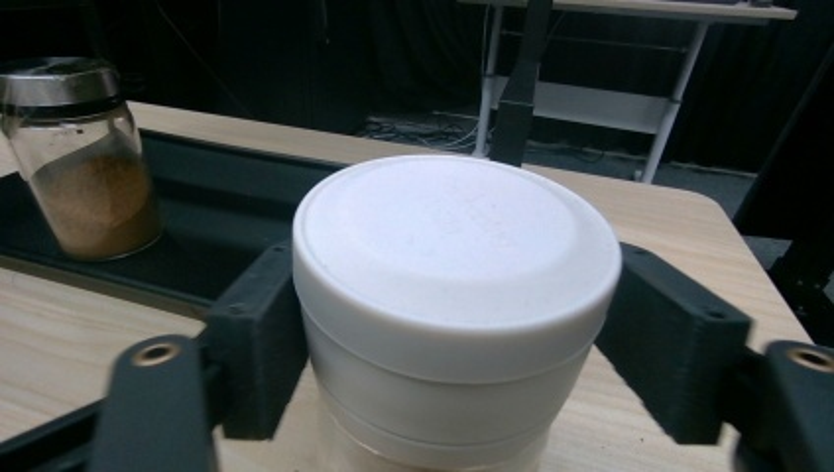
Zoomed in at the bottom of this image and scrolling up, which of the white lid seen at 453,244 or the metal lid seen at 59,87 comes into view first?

the white lid

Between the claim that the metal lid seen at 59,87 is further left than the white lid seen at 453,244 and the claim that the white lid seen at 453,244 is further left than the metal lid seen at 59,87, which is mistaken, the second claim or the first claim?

the second claim

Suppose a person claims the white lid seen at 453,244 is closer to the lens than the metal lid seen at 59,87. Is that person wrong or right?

right

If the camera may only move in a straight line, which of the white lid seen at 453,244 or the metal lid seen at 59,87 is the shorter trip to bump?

the white lid

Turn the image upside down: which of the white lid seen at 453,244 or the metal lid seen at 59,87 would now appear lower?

the metal lid

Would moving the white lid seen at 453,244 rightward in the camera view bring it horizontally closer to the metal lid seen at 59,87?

no

